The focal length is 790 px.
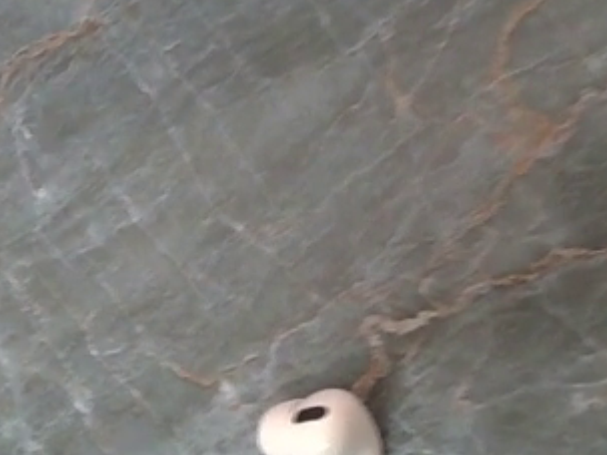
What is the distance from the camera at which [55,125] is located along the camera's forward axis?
17.4 centimetres

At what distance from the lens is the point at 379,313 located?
0.483ft

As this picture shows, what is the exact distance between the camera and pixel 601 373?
132 mm

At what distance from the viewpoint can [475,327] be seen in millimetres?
140

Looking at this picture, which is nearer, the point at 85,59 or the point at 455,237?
the point at 455,237

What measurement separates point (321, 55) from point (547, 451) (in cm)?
8.4

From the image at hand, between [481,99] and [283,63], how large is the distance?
0.04m

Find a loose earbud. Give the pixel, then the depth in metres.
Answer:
(323, 449), 0.138 metres

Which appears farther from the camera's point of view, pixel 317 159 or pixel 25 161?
pixel 25 161

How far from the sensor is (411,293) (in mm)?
145

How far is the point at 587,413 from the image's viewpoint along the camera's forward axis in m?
0.13

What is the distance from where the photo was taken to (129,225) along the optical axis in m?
0.17

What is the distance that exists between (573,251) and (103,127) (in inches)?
3.91

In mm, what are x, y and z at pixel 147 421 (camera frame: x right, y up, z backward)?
(-32, -41, -167)

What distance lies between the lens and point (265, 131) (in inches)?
6.11

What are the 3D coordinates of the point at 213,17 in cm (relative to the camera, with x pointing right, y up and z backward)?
(-1.8, 4.2, -15.9)

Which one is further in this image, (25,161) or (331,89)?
(25,161)
